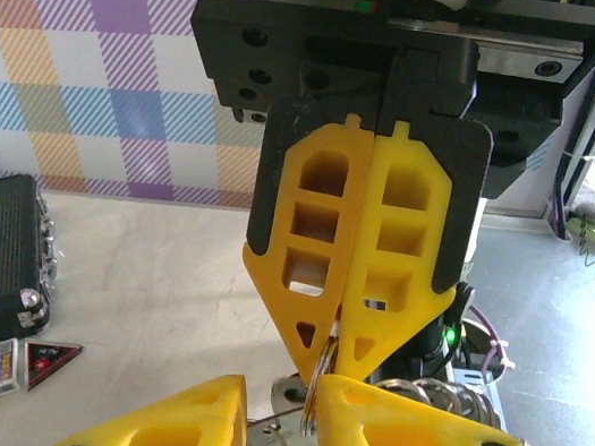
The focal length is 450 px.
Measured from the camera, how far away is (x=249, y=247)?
0.345 feet

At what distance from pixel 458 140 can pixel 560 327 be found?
0.55 metres

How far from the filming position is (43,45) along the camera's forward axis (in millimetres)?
694

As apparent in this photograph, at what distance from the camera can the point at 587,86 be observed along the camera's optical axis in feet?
2.06

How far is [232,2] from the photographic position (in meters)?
0.11

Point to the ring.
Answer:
[309,409]

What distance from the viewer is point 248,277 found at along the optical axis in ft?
1.97

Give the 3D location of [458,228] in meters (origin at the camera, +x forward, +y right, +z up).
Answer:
(0.102, 0.036, -0.001)

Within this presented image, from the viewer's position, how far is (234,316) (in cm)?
54.4

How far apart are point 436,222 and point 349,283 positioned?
24 mm

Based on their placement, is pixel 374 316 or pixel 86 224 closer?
pixel 374 316

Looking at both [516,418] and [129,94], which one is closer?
[516,418]

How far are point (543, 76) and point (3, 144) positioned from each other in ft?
3.04

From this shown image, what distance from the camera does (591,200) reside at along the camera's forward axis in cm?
70.8

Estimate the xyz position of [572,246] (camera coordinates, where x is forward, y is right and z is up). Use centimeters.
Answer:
(67.7, 41.1, -3.5)

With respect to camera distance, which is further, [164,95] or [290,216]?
[164,95]

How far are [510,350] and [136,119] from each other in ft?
2.15

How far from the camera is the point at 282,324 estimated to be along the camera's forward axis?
10.4 centimetres
